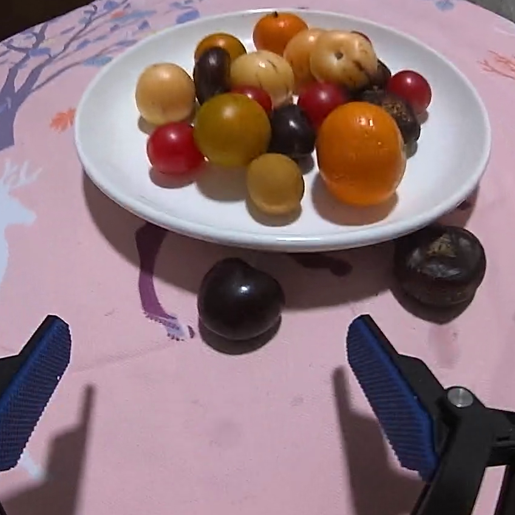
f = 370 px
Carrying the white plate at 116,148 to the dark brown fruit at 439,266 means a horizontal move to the right in the frame.
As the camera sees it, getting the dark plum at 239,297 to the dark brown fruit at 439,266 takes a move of 0.081 meters right, 0.009 meters up and 0.004 meters back.
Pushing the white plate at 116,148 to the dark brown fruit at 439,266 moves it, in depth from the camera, closer
